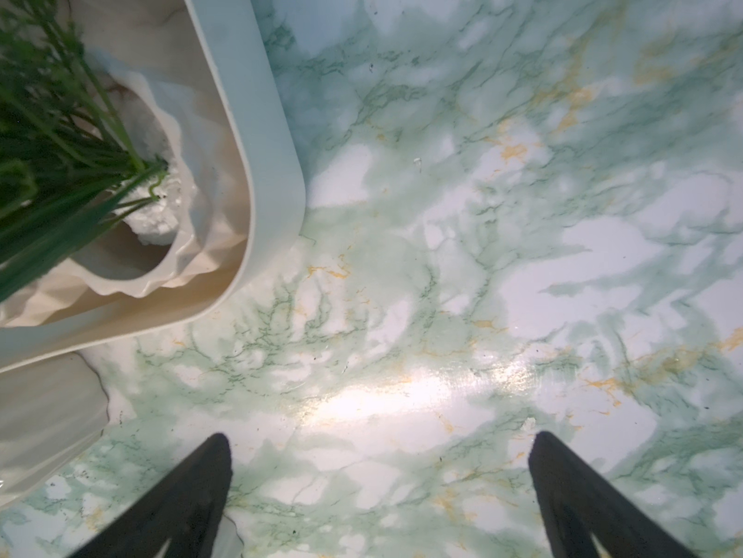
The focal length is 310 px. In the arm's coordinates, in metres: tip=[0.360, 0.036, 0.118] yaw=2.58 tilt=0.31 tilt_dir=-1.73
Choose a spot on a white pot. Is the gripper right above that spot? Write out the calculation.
White pot: at (3, 428)
Spot straight below the gripper: (395, 326)
Error right in the image ≈ -0.236 m
Error up in the image ≈ -0.056 m
Image right, in the arm's axes = (cos(yaw), sin(yaw)) = (cos(2.58), sin(2.58)) = (-0.846, 0.533)
Image up, in the arm's axes = (-sin(yaw), cos(yaw)) = (-0.533, -0.846)
Move = error right · image right + error up · image up = -0.236 · (-0.846, 0.533) + (-0.056) · (-0.533, -0.846) = (0.230, -0.078) m
Goal = tip + move = (0.360, 0.036) + (0.230, -0.078) = (0.590, -0.042) m
Length of the move = √(0.230² + (-0.078)²) = 0.243 m
Lined up (within 0.02 m)? 0.243 ≥ 0.02, so no
